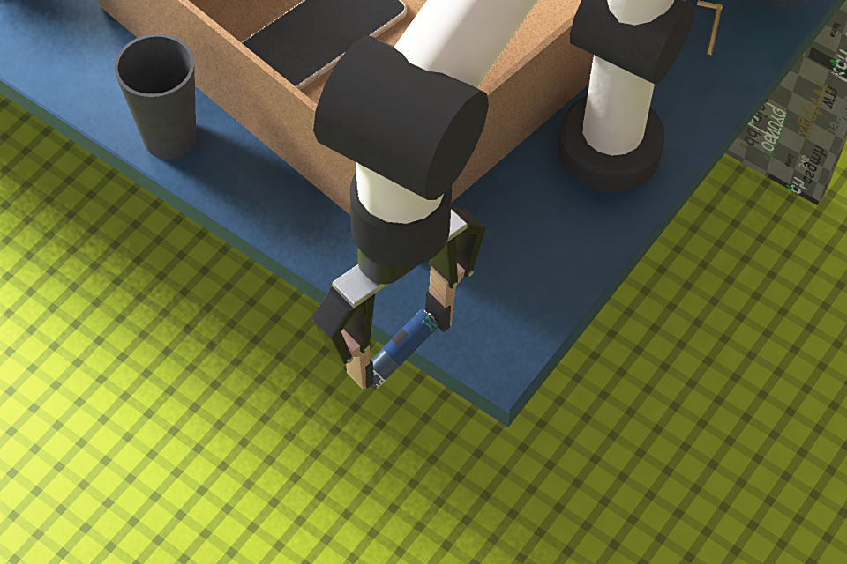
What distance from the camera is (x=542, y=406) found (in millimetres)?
2040

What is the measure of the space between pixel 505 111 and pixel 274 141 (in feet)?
0.70

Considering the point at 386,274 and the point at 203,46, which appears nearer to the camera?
the point at 386,274

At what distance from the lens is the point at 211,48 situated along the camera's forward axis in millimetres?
1451

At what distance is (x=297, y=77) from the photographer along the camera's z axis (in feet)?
5.02

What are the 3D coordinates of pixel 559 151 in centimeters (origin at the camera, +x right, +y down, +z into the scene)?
(12.4, -11.9, 148.9)

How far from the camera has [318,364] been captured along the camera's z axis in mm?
2068

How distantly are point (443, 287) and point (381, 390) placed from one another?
0.90 m

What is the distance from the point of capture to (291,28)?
1561 millimetres

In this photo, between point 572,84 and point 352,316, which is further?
point 572,84

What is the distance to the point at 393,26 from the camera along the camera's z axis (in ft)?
5.16

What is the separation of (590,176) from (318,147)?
0.24m

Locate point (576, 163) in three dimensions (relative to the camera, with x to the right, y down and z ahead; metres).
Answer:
(0.137, -0.106, 1.462)

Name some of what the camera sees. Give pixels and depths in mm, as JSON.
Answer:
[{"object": "cup", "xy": [160, 74], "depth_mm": 1470}, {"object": "phone", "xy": [320, 34], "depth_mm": 1557}]

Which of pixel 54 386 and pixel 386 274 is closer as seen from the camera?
pixel 386 274

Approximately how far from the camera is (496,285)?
56.30 inches

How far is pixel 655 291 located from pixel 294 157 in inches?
30.90

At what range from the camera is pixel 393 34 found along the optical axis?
61.76 inches
